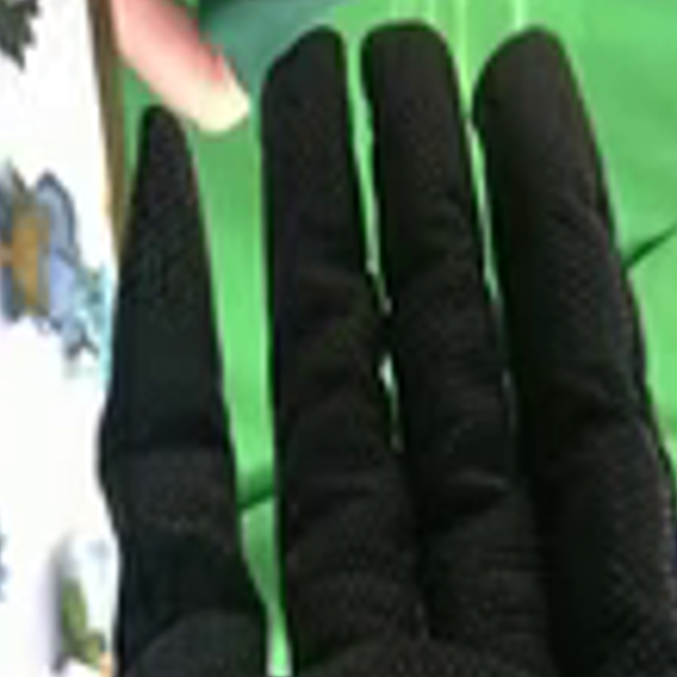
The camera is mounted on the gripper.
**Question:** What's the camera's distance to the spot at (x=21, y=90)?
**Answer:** It's roughly 355 millimeters from the lens.

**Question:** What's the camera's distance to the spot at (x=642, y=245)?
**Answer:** It's roughly 1666 millimeters from the lens.

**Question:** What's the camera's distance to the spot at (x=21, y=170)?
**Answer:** It's roughly 350 millimeters from the lens.

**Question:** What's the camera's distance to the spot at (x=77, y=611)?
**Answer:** It's roughly 358 millimeters from the lens.

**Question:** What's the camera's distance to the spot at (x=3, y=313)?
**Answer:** It's roughly 324 millimeters from the lens.

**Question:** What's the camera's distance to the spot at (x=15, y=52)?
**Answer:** It's roughly 352 millimeters from the lens.

